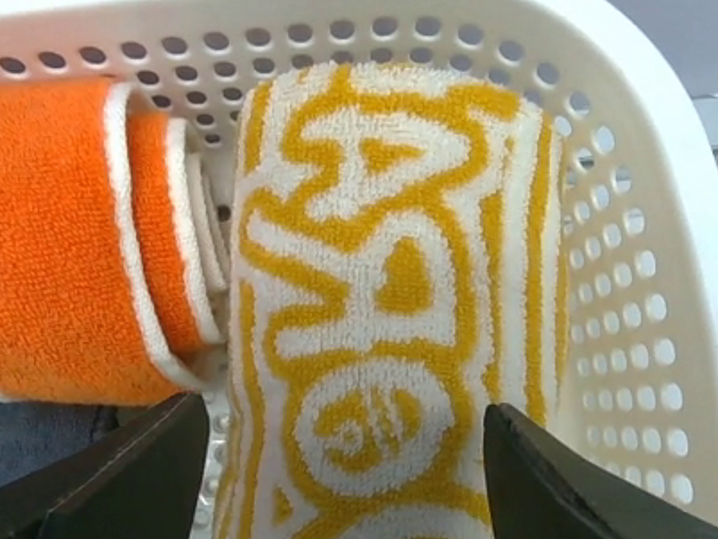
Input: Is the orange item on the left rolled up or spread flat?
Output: The orange item is rolled up.
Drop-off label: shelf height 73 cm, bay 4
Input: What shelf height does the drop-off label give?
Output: The label gives a shelf height of 73 cm.
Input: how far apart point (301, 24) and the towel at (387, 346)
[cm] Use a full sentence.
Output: Between point (301, 24) and the towel at (387, 346), the distance is 8.5 centimetres.
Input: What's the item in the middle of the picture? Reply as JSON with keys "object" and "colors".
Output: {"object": "rolled towel", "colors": ["yellow", "white"]}
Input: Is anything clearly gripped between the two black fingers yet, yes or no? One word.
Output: No
